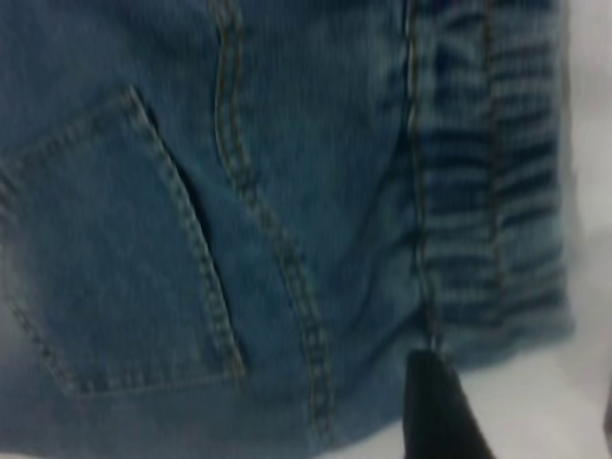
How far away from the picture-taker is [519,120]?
0.164 m

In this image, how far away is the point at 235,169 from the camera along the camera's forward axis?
208mm

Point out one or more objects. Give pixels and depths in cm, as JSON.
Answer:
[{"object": "waistband", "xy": [487, 191], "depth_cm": 16.7}, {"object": "back pocket", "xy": [115, 250], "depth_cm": 25.9}]

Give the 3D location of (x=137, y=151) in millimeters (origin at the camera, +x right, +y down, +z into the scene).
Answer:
(-67, -34, 238)

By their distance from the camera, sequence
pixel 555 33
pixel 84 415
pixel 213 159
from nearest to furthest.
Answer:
pixel 555 33 < pixel 213 159 < pixel 84 415

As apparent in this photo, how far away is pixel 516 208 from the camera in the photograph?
6.44 inches

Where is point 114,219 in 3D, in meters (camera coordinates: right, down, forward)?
(-0.082, -0.007, 0.255)

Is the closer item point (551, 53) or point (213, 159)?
point (551, 53)

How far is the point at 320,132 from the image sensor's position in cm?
18.9

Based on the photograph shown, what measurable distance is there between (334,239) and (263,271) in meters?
0.037

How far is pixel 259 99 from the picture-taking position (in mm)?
199

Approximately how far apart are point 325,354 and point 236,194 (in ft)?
0.220

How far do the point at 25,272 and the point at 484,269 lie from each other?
0.731ft

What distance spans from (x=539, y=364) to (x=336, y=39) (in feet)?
0.404

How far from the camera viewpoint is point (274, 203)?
20.5 centimetres

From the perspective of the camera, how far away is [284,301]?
21.9 centimetres

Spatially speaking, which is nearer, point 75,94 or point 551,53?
point 551,53

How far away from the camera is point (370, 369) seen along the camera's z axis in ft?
0.650
